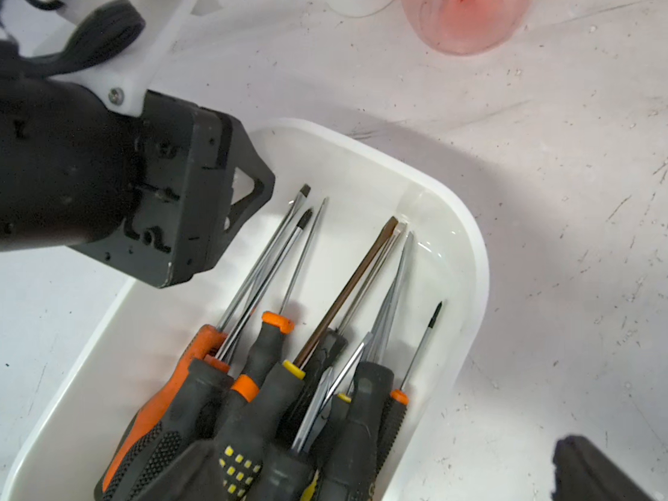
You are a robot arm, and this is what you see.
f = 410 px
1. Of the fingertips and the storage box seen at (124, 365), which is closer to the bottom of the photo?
the fingertips
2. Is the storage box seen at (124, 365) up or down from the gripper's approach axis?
down
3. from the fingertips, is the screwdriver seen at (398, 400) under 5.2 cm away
no
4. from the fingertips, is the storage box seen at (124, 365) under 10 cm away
no
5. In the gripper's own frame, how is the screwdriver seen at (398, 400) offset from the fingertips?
0.5 cm right, 8.4 cm down, 9.5 cm forward
